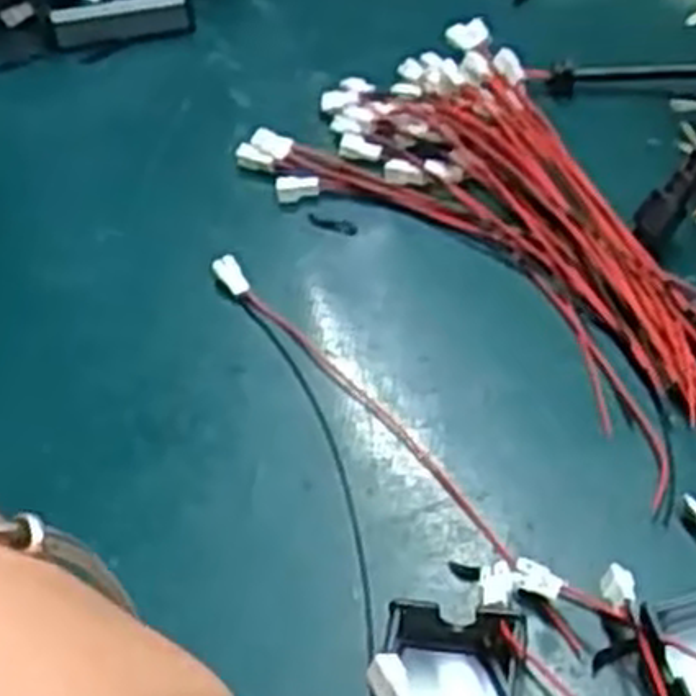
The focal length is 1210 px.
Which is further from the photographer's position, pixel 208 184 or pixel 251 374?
pixel 208 184

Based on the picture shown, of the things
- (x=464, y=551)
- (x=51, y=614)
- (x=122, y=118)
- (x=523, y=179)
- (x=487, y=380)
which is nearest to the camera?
(x=51, y=614)

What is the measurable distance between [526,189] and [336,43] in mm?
116

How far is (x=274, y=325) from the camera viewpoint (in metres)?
0.343

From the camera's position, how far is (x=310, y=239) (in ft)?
1.208

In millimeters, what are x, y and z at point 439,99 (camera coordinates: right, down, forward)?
(30, -82, 399)

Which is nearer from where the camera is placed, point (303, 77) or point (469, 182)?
point (469, 182)

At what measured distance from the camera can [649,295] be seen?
0.320m

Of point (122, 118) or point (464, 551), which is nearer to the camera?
point (464, 551)

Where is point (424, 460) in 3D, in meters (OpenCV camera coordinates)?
(0.019, 0.028, 0.300)

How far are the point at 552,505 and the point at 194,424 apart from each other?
0.312 feet

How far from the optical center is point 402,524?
288 millimetres

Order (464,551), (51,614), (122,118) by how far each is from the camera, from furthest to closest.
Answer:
(122,118) > (464,551) > (51,614)

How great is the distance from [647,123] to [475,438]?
145mm

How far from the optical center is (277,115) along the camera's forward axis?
0.414m

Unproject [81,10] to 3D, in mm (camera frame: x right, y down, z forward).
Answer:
(-97, -122, 450)

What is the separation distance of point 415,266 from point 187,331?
6.9 cm

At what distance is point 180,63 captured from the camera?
1.459 feet

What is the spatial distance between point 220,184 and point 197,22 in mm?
98

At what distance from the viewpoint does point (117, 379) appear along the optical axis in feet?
1.092

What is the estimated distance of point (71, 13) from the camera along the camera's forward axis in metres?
0.452

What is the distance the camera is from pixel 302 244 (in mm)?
368

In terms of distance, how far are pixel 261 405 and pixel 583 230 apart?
10.4 cm
